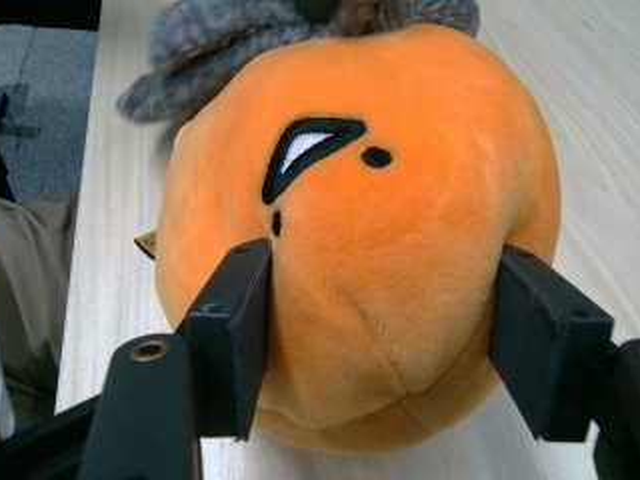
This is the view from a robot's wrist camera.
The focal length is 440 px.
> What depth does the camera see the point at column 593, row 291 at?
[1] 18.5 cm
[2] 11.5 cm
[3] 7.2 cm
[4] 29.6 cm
[1]
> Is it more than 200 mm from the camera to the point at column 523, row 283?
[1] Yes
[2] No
[2]
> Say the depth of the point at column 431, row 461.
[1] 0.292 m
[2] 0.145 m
[2]
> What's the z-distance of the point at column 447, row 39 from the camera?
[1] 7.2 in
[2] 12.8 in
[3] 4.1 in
[3]
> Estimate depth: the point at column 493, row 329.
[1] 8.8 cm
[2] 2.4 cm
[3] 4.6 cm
[1]
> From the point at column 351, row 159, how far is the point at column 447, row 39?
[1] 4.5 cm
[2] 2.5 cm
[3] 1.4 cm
[1]
